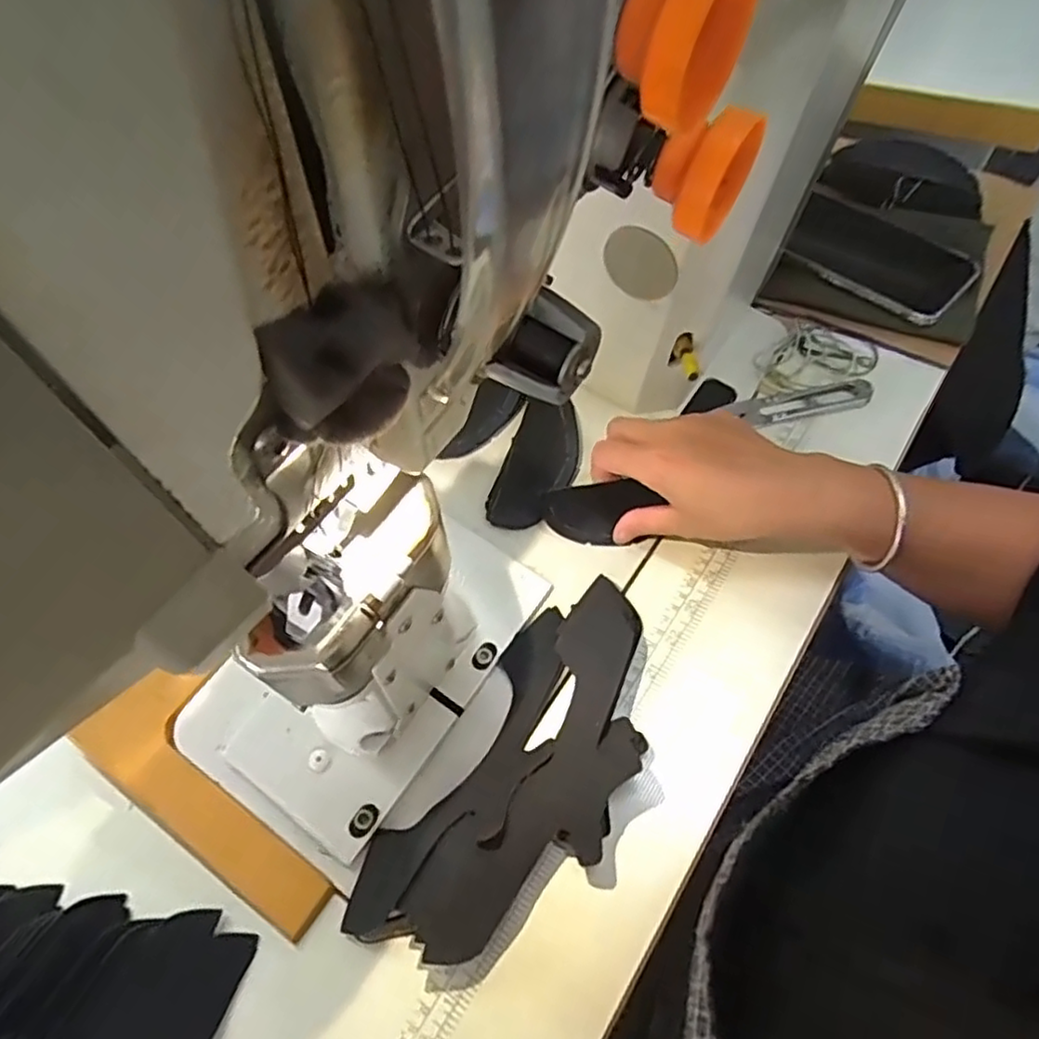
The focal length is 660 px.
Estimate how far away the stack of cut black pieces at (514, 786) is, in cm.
37.1
